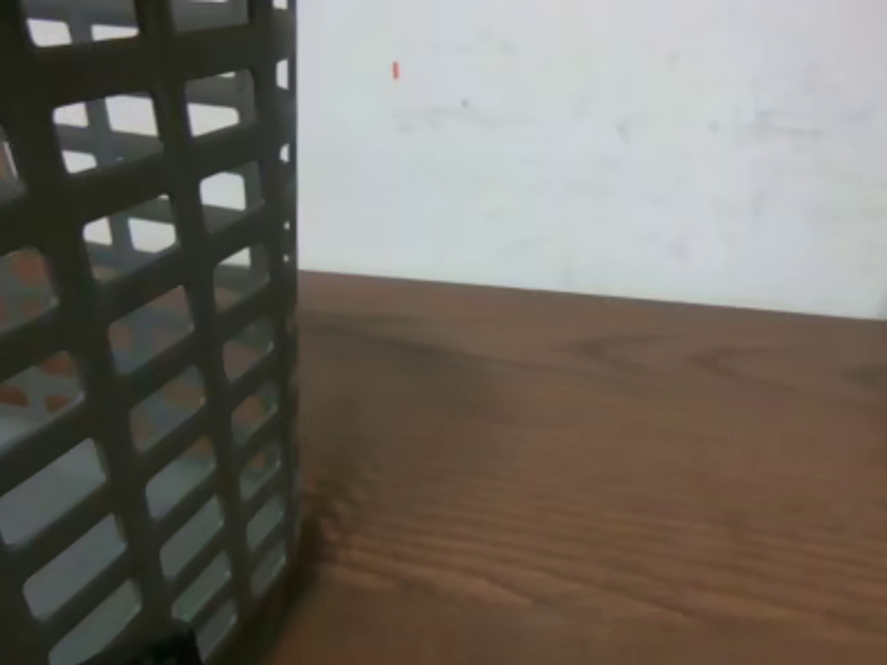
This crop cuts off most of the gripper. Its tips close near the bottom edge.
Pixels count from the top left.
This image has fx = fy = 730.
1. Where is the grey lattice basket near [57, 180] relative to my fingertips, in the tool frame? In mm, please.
Move the gripper 92 millimeters to the left, 50 millimeters up and 71 millimeters forward.
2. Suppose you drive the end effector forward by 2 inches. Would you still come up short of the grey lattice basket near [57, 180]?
Yes
